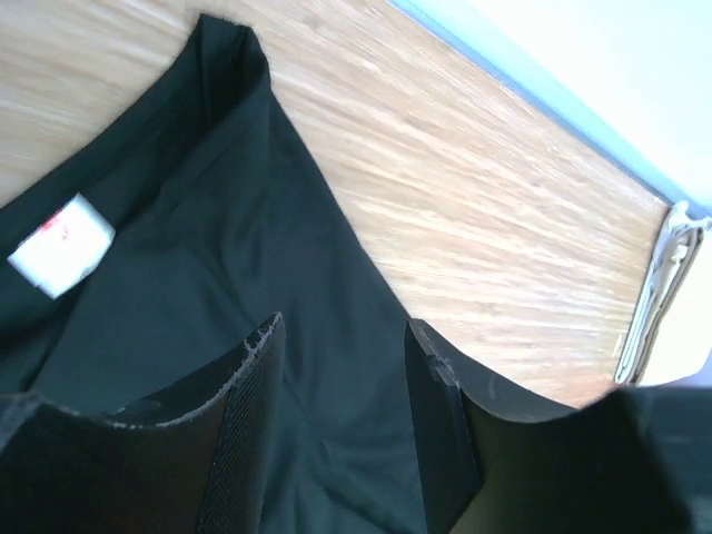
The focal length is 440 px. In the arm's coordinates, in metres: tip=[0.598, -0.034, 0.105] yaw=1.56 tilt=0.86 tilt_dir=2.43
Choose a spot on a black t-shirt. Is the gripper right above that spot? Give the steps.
Black t-shirt: pixel (234, 233)
Going straight down, the gripper lands at: (238, 267)
Error right in the picture ≈ -0.001 m
Error up in the picture ≈ 0.018 m
Picture right, in the arm's axes = (cos(yaw), sin(yaw)) = (cos(1.56), sin(1.56)) = (0.011, 1.000)
Picture up, in the arm's axes = (-sin(yaw), cos(yaw)) = (-1.000, 0.011)
Move = error right · picture right + error up · picture up = -0.001 · (0.011, 1.000) + 0.018 · (-1.000, 0.011) = (-0.018, -0.001) m
New position = tip + move = (0.598, -0.034) + (-0.018, -0.001) = (0.580, -0.035) m
Length of the move = √((-0.018)² + (-0.001)²) = 0.018 m
Lined up (within 0.02 m)? 0.018 < 0.02, so yes
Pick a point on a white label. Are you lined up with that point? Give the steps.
White label: pixel (65, 249)
Going straight down, the gripper lands at: (238, 267)
Error right in the picture ≈ -0.071 m
Error up in the picture ≈ 0.018 m
Picture right, in the arm's axes = (cos(yaw), sin(yaw)) = (cos(1.56), sin(1.56)) = (0.011, 1.000)
Picture up, in the arm's axes = (-sin(yaw), cos(yaw)) = (-1.000, 0.011)
Move = error right · picture right + error up · picture up = -0.071 · (0.011, 1.000) + 0.018 · (-1.000, 0.011) = (-0.019, -0.071) m
New position = tip + move = (0.598, -0.034) + (-0.019, -0.071) = (0.579, -0.105) m
Length of the move = √((-0.019)² + (-0.071)²) = 0.073 m
Lined up (within 0.02 m)? 0.073 ≥ 0.02, so no
